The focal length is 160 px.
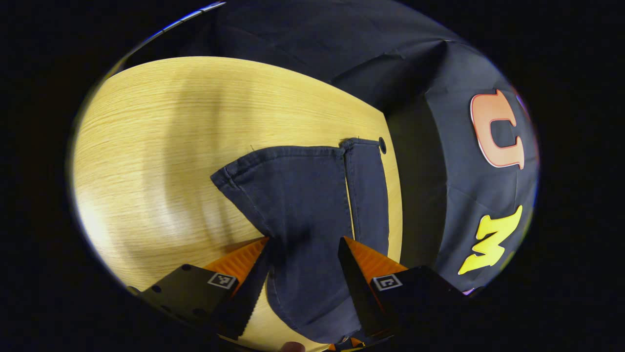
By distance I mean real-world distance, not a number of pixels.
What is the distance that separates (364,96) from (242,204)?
24.56 inches

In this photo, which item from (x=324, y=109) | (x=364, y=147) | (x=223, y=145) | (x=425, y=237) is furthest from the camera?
(x=425, y=237)

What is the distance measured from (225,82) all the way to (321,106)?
161 mm

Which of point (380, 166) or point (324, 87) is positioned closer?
point (324, 87)

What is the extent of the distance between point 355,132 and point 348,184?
0.135m

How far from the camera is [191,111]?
104mm

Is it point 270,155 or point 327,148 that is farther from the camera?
point 327,148

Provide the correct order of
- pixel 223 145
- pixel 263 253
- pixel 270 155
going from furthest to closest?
pixel 270 155 → pixel 223 145 → pixel 263 253

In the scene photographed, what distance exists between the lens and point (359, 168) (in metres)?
0.279

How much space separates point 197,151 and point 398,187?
0.577 m

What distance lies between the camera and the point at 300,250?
0.170 metres

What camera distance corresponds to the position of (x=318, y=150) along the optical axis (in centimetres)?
21.1

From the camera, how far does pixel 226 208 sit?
0.416 ft

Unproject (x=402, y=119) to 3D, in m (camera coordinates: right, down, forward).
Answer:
(0.329, -0.244, 0.463)

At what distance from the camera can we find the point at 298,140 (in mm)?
196

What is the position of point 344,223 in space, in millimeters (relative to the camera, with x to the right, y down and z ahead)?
(53, 80, 234)

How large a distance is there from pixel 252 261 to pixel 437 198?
1.968ft

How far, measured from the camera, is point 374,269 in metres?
0.078

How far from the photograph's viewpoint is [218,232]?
0.381 ft

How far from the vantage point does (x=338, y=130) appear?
0.864 ft

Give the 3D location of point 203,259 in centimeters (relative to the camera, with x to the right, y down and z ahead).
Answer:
(-9.9, 8.4, 9.9)

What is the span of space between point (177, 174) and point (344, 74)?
0.606 metres
